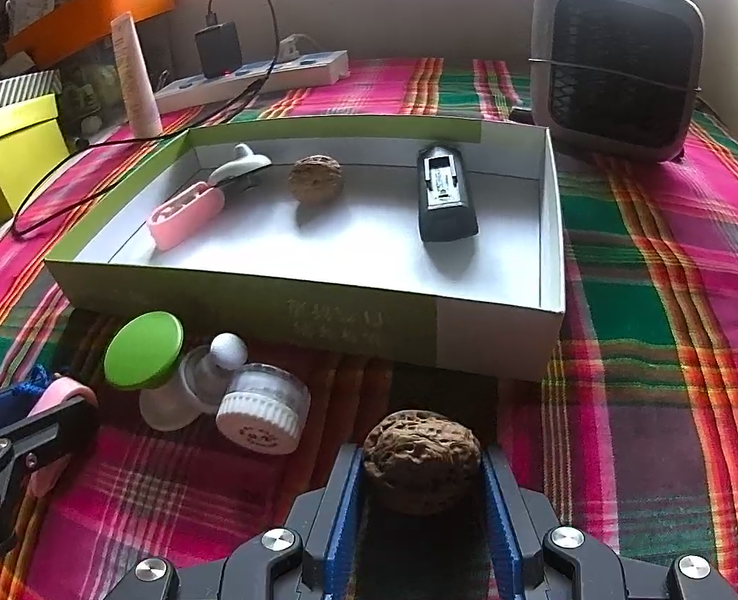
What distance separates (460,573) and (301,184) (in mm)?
192

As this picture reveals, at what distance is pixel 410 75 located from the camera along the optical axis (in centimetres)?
42.7

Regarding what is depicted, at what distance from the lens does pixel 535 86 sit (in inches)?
10.10

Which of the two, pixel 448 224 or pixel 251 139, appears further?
pixel 251 139

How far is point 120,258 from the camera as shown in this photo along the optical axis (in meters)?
0.23

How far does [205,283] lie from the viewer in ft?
0.49

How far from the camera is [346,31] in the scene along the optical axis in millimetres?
545

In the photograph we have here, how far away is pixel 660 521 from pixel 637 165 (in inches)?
9.67

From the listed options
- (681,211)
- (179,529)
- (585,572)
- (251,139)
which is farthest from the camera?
(251,139)

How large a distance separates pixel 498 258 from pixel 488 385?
2.68 inches

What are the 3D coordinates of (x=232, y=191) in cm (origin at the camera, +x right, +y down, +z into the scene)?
(-8.7, -7.0, 25.8)

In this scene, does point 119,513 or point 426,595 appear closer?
point 426,595

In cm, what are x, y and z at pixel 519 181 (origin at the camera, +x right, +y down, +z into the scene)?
(8.4, -6.9, 23.0)

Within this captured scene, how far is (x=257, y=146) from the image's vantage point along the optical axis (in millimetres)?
270

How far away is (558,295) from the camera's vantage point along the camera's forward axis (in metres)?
0.12

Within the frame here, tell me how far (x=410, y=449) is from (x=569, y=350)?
0.268ft

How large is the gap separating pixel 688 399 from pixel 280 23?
67.7cm

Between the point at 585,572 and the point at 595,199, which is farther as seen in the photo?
the point at 595,199

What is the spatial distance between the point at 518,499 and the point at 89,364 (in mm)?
190

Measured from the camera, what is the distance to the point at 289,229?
0.722ft

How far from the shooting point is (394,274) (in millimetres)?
185

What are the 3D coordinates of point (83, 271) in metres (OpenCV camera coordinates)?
(-0.135, -0.017, 0.171)

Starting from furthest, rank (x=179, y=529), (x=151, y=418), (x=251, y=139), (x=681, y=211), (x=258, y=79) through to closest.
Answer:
1. (x=258, y=79)
2. (x=251, y=139)
3. (x=681, y=211)
4. (x=151, y=418)
5. (x=179, y=529)
